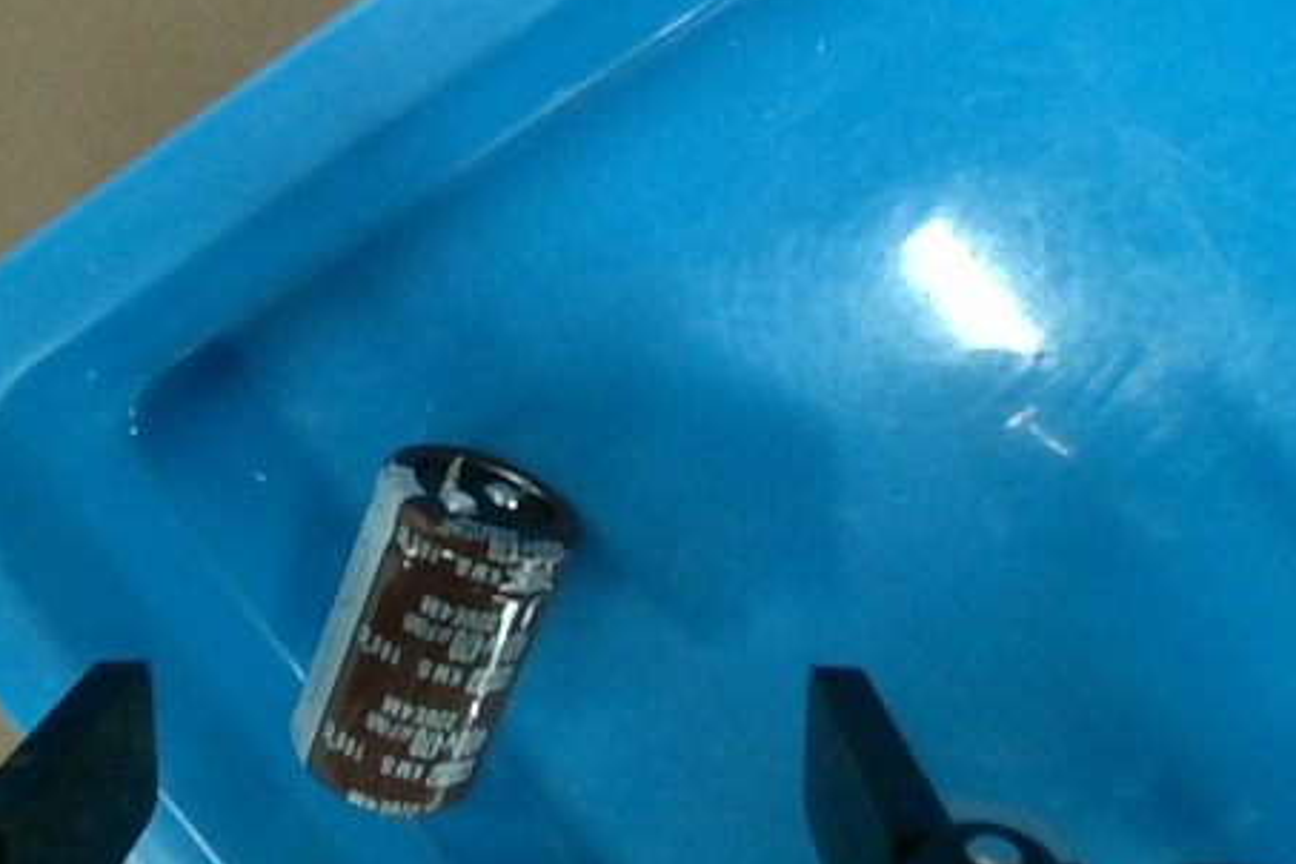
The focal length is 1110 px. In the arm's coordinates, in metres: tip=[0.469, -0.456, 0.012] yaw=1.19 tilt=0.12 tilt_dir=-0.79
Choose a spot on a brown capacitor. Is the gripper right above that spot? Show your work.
Brown capacitor: at (436, 633)
Spot straight below the gripper: (480, 729)
Error right in the picture ≈ -0.004 m
Error up in the picture ≈ 0.022 m
Picture right, in the arm's axes = (cos(yaw), sin(yaw)) = (cos(1.19), sin(1.19)) = (0.372, 0.928)
Picture up, in the arm's axes = (-sin(yaw), cos(yaw)) = (-0.928, 0.372)
Move = error right × picture right + error up × picture up = -0.004 × (0.372, 0.928) + 0.022 × (-0.928, 0.372) = (-0.022, 0.004) m
Target = tip + move = (0.469, -0.456) + (-0.022, 0.004) = (0.447, -0.452) m
Length of the move = √((-0.022)² + 0.004²) = 0.022 m
Lined up (within 0.02 m)? 0.022 ≥ 0.02, so no
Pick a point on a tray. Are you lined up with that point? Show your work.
Tray: at (484, 41)
Spot straight below the gripper: (480, 729)
Error right in the picture ≈ 0.006 m
Error up in the picture ≈ 0.099 m
Picture right, in the arm's axes = (cos(yaw), sin(yaw)) = (cos(1.19), sin(1.19)) = (0.372, 0.928)
Picture up, in the arm's axes = (-sin(yaw), cos(yaw)) = (-0.928, 0.372)
Move = error right × picture right + error up × picture up = 0.006 × (0.372, 0.928) + 0.099 × (-0.928, 0.372) = (-0.090, 0.042) m
Target = tip + move = (0.469, -0.456) + (-0.090, 0.042) = (0.379, -0.414) m
Length of the move = √((-0.090)² + 0.042²) = 0.099 m
Lined up (within 0.02 m)? 0.099 ≥ 0.02, so no
